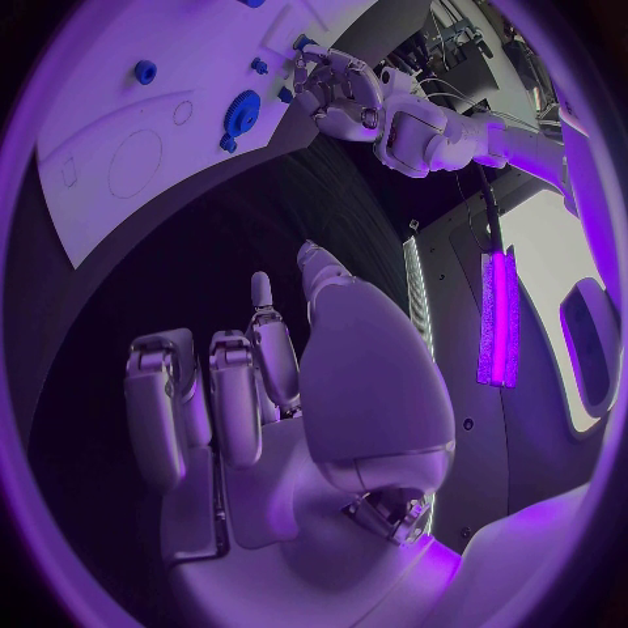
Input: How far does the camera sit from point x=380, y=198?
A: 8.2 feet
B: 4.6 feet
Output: A
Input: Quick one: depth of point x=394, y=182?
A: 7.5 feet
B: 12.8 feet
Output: A
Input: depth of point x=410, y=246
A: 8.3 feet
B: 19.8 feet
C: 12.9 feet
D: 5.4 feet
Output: A
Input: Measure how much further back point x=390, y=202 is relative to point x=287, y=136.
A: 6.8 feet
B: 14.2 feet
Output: A
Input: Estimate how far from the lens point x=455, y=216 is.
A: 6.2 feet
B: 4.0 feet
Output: A
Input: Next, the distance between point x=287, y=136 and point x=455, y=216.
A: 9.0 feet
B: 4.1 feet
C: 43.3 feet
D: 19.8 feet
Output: A
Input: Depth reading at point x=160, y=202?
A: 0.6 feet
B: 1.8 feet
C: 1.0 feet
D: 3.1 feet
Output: A
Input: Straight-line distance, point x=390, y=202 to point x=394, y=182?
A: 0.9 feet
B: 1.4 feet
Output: A
